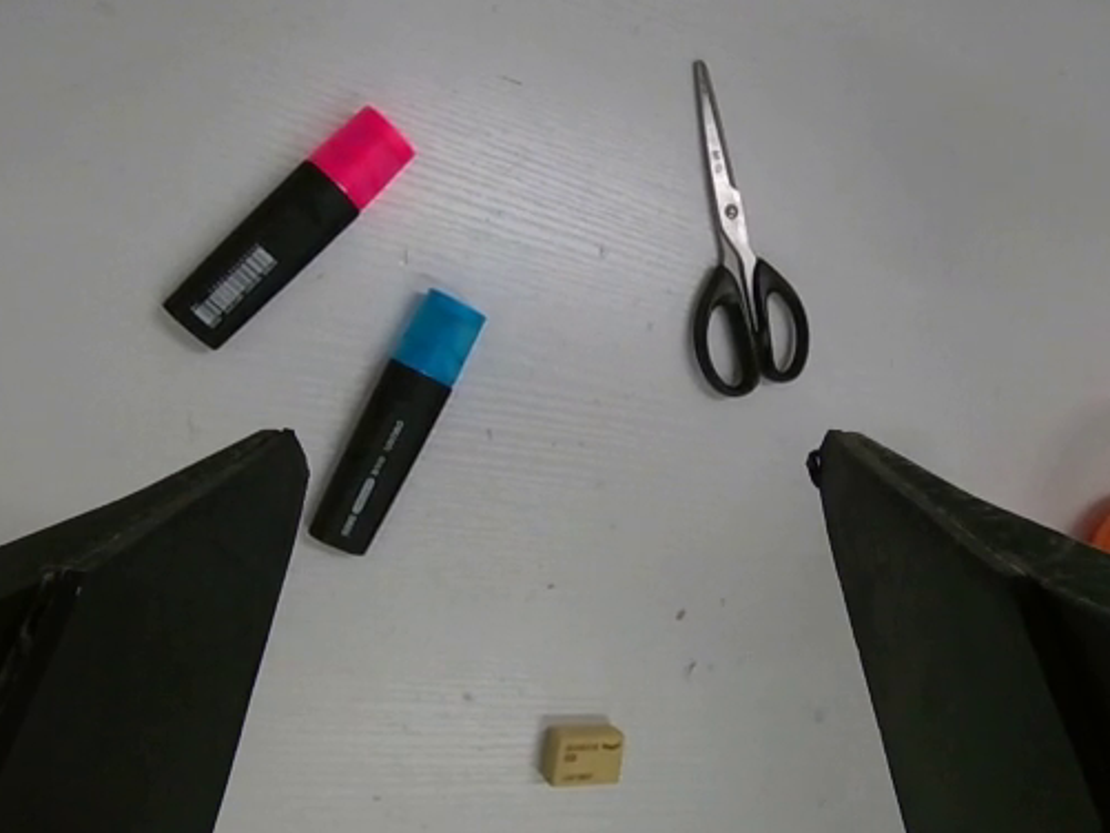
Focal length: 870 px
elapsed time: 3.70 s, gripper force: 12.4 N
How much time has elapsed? 3.70 s
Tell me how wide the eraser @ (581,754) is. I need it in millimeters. 35
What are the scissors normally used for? They are used for cutting things such as paper or string.
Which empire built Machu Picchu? Machu Picchu was built by the Inca Empire.
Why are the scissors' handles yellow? They're black, not yellow.
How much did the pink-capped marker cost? I can't tell its price from the photo.
